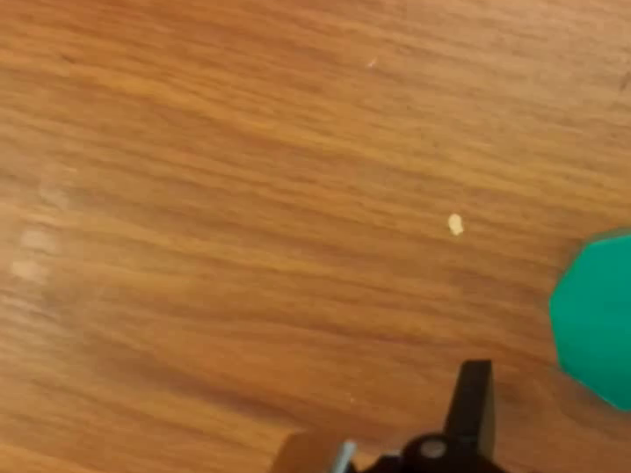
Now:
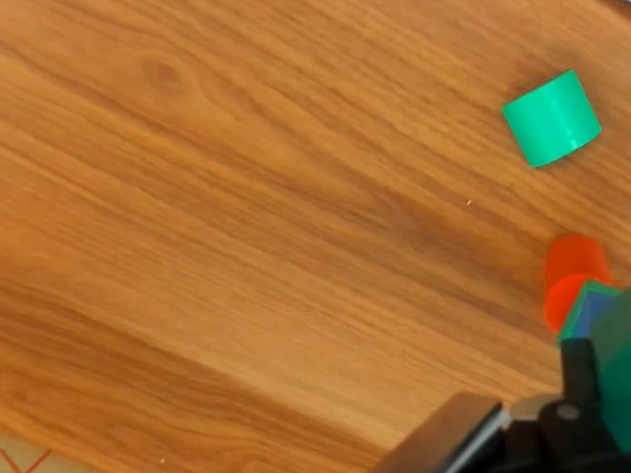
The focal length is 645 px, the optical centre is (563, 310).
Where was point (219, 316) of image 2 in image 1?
out of view
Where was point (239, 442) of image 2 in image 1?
out of view
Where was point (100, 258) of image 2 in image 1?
out of view
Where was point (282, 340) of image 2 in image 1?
out of view
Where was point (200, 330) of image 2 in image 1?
out of view
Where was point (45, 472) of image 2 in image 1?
out of view
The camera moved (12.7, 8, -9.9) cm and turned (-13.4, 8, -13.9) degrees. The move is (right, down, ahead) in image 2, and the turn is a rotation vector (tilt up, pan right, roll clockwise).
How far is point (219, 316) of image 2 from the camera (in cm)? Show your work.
In image 1: out of view, so can't triangulate
Depth: about 33.8 cm
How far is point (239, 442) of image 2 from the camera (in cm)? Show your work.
In image 1: out of view, so can't triangulate
Depth: about 36.7 cm
